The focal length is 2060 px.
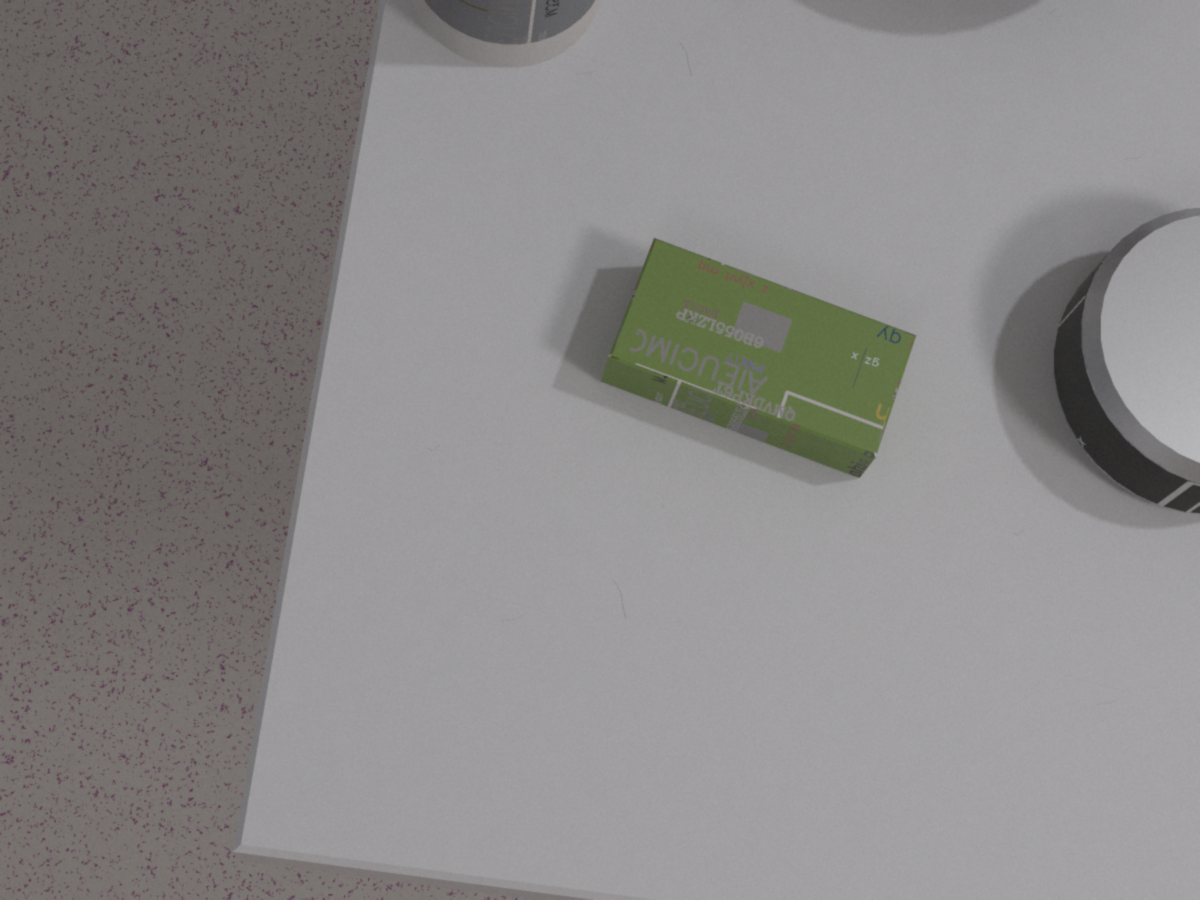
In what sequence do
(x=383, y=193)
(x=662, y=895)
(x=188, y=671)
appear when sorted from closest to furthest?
1. (x=662, y=895)
2. (x=383, y=193)
3. (x=188, y=671)

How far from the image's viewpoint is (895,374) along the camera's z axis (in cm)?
58.2

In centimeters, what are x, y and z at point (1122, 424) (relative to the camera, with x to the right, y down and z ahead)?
(14.5, -0.7, 57.5)

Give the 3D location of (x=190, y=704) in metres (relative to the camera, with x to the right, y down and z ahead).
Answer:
(-0.291, 0.181, 1.470)

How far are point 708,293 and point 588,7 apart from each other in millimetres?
98

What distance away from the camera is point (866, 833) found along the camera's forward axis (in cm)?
56.7

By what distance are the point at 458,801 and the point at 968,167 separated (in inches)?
9.66

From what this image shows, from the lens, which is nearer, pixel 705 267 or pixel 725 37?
pixel 705 267

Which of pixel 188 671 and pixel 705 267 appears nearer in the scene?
pixel 705 267

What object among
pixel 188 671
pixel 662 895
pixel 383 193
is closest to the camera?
pixel 662 895

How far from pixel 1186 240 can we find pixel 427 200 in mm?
220

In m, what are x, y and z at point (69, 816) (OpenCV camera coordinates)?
(-0.370, 0.256, 1.440)

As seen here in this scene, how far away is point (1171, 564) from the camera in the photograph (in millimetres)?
598

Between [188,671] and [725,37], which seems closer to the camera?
[725,37]

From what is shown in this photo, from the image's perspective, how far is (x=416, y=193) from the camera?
0.609 meters

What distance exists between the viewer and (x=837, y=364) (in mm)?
582

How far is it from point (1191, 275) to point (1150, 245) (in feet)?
0.047

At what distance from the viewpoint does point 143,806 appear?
4.745 feet

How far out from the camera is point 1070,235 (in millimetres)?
625

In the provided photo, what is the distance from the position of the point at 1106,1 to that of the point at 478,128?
203 mm

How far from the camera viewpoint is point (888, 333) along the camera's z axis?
586 millimetres

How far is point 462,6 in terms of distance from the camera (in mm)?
594

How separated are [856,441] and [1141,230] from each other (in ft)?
0.343
